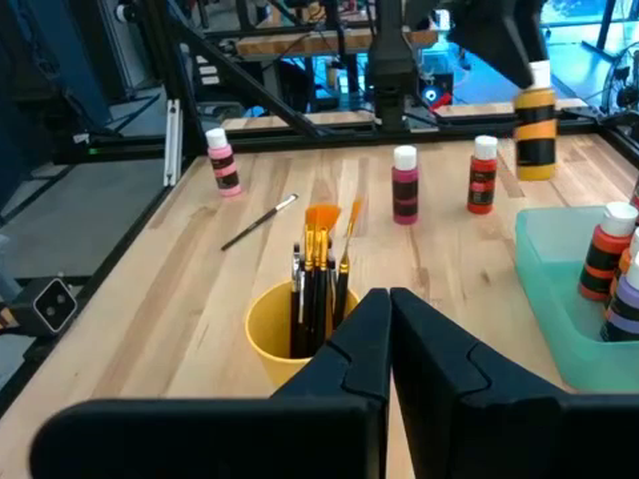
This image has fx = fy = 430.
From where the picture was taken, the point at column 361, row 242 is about 53.7 centimeters away.
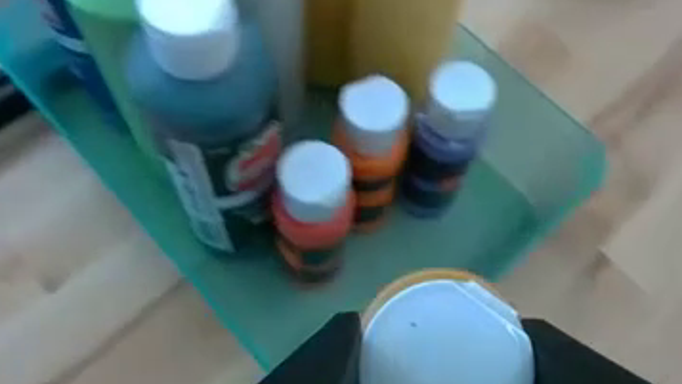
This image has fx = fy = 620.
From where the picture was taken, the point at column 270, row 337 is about 30.7 centimeters away.
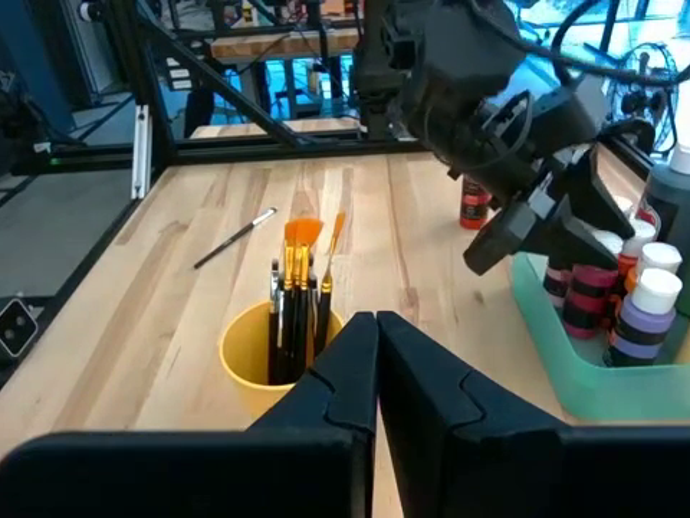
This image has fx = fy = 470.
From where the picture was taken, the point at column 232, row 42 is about 163.4 centimeters away.
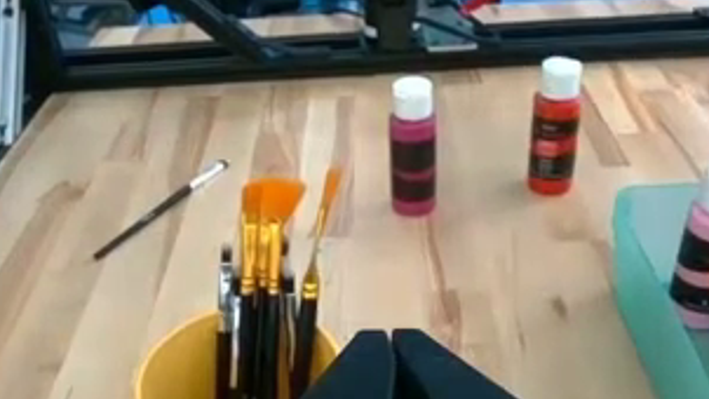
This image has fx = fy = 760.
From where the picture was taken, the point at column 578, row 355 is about 43.6 centimeters away.
